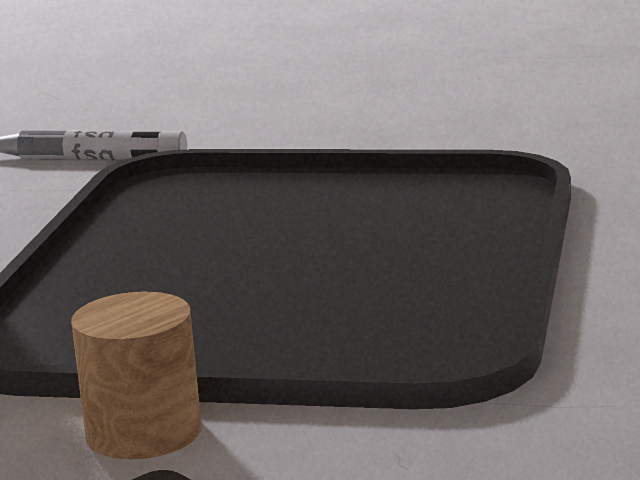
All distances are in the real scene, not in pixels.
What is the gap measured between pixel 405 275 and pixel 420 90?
344 mm

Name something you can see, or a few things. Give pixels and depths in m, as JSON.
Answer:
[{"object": "cylinder", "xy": [137, 374], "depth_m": 0.684}, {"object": "marker", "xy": [90, 144], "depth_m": 1.065}]

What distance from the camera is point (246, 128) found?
1119 mm

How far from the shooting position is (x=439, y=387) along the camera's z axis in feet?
2.36

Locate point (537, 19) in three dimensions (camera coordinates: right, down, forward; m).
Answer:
(0.170, -0.173, 1.346)

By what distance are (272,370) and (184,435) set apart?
71 millimetres

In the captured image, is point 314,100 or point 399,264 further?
point 314,100

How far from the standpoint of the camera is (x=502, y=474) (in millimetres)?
667

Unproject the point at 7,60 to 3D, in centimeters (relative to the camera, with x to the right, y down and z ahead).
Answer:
(-24.1, -13.9, 132.7)

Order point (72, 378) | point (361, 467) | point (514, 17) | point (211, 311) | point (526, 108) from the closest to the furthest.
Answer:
point (361, 467) < point (72, 378) < point (211, 311) < point (526, 108) < point (514, 17)

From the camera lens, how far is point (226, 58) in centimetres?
129.2

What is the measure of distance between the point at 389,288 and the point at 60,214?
209 millimetres

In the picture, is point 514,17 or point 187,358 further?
point 514,17

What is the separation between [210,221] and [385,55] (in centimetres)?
36.4

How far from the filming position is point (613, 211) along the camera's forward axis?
93.3 centimetres

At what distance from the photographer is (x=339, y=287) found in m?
0.85

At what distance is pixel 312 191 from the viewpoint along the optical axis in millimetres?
985

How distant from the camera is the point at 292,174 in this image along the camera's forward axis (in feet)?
3.33
